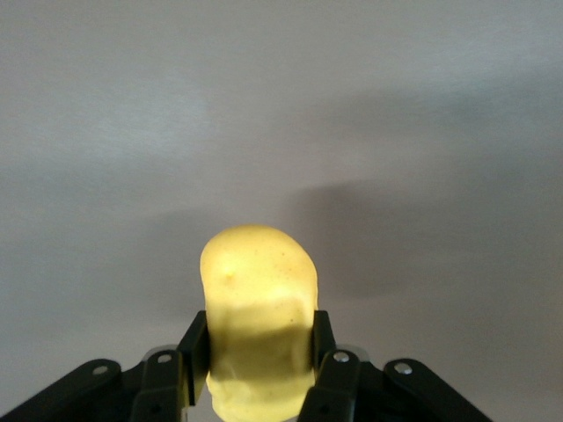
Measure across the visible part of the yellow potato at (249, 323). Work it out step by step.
Real span ≈ 4.3 cm
Endpoints: (208, 323), (311, 323)
Span in the image = 311 − 208 = 103 px
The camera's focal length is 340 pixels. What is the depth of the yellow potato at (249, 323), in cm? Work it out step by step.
Distance = focal length × real span ÷ span in the image = 340 × 4.3 ÷ 103 = 14.2 cm
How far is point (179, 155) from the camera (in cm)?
25.5
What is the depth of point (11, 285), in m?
0.292
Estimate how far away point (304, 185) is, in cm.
25.5
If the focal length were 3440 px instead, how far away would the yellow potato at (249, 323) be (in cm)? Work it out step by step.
Distance = focal length × real span ÷ span in the image = 3440 × 4.3 ÷ 103 = 143.6 cm
